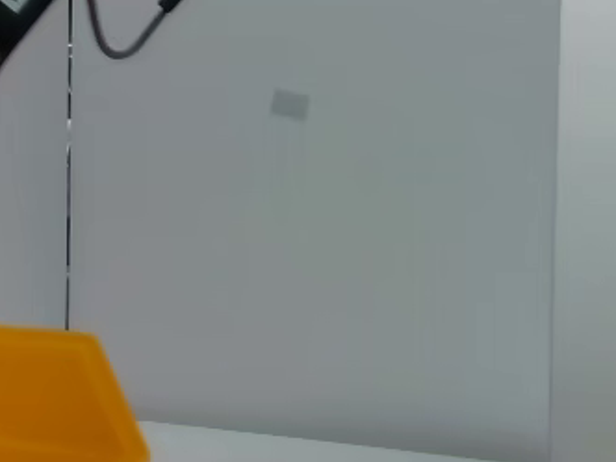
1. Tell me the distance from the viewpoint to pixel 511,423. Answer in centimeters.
86.3 cm from the camera.
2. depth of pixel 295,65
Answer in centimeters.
It's about 89.3 cm away.
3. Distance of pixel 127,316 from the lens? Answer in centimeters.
93.3 cm or so.
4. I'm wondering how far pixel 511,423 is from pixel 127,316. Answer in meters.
About 0.317 m.
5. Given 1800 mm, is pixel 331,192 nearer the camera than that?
Yep
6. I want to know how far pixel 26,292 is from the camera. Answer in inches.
I'd say 35.2 in.
